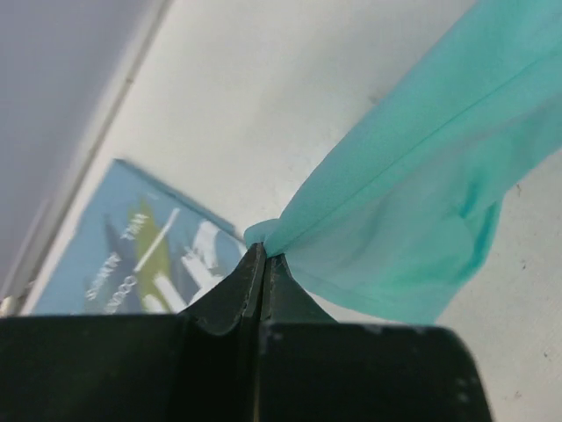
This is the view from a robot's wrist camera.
more remote of the surface at <234, 283> and the surface at <446, 324>: surface at <446, 324>
the surface at <234, 283> ↔ the surface at <416, 205> distance (centimetres): 27.9
how much farther the surface at <177, 118> is than the surface at <416, 205> (centimetres): 7.0
distance camera to the surface at <311, 73> (centimetres): 37.7
the surface at <26, 263> camera depth (centimetres): 47.0
distance camera to the surface at <241, 364> (centimetres): 4.8
